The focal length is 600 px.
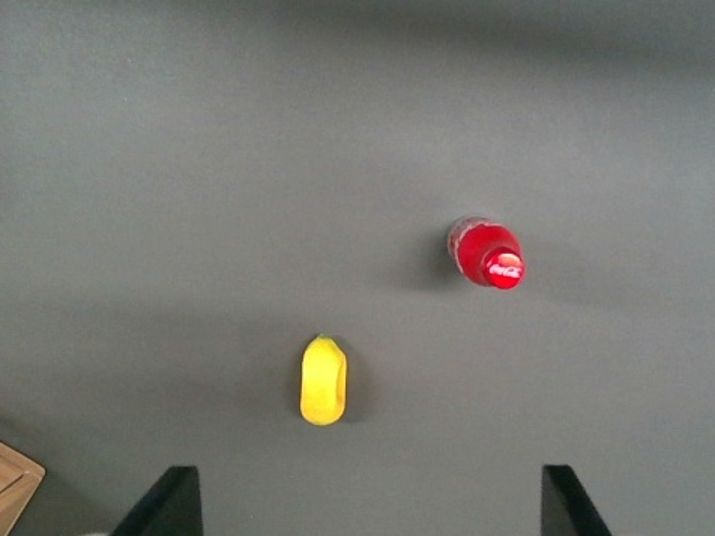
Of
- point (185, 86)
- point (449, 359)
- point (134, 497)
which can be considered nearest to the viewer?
point (185, 86)

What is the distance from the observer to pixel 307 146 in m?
0.580

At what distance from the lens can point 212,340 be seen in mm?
619

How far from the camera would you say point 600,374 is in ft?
2.028

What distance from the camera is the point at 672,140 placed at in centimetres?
57.0

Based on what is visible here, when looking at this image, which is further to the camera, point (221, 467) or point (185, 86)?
point (221, 467)

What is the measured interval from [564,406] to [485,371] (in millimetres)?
96

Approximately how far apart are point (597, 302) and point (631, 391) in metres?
0.109

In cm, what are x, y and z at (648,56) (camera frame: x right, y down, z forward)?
(27.8, -20.3, 55.5)

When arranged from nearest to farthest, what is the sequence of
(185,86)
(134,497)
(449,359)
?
(185,86), (449,359), (134,497)

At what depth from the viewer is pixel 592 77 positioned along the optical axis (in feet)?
1.841

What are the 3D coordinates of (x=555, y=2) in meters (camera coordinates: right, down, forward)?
(0.184, -0.248, 0.549)

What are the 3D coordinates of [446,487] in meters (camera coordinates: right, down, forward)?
(0.098, 0.241, 0.647)

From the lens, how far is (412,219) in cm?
59.0

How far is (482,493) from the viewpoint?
0.650 meters

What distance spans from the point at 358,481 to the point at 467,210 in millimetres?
314

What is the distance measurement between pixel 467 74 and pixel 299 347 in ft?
1.044

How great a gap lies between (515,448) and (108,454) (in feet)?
1.419

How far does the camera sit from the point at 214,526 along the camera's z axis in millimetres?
680

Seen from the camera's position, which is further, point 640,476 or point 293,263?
point 640,476

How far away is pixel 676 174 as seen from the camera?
1.889 feet

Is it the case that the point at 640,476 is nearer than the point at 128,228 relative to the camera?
No

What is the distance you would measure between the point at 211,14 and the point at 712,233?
53.2cm
